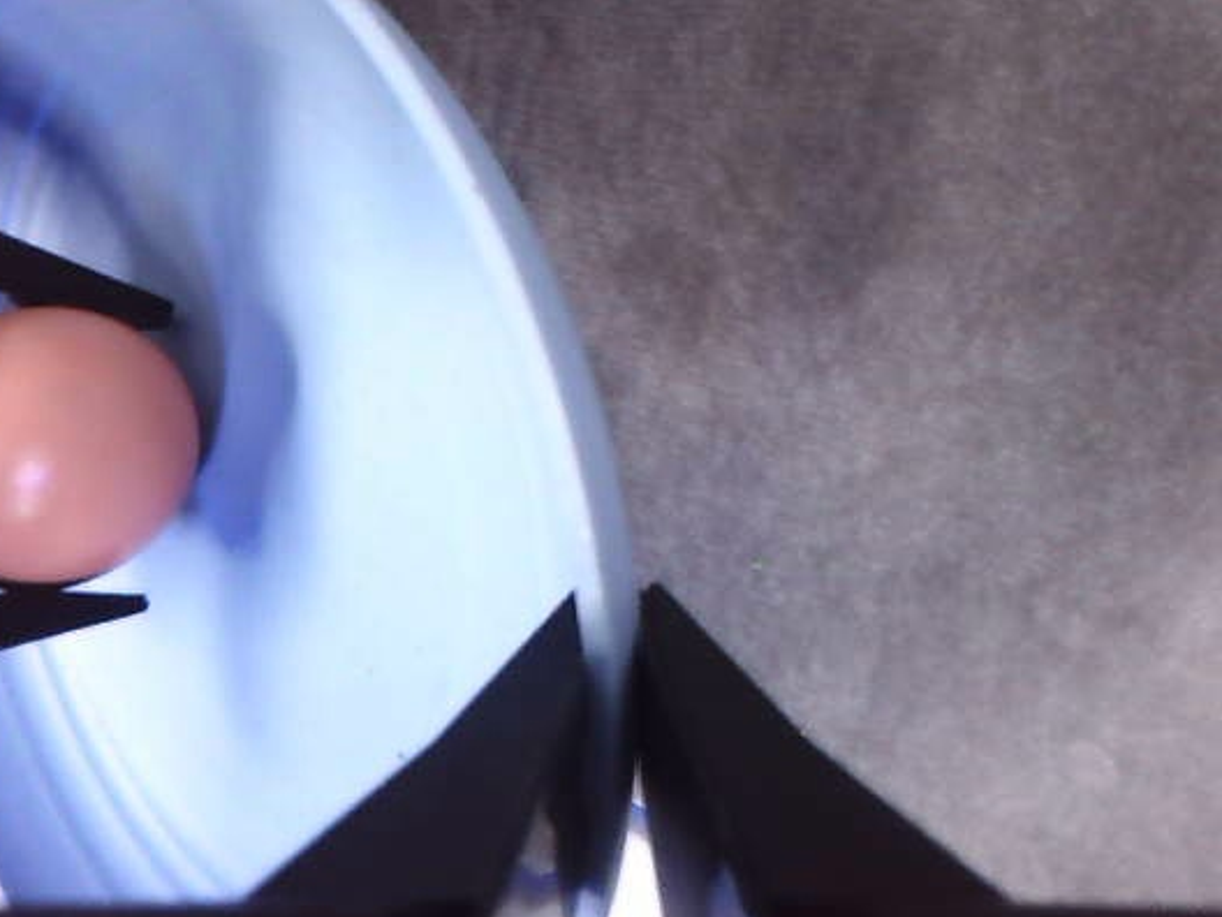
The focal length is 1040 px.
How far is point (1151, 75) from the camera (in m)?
0.187
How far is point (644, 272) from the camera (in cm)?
24.8
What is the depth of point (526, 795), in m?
0.077
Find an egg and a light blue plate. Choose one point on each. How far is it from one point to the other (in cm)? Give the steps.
Egg: at (42, 431), depth ≈ 15.6 cm
Light blue plate: at (135, 77), depth ≈ 17.4 cm
Offset in the image plane ≈ 5.8 cm
Depth offset = 17.4 − 15.6 = 1.8 cm
Total distance = √(offset in the image plane² + depth offset²) = √(5.8² + 1.8²) = 6.1 cm
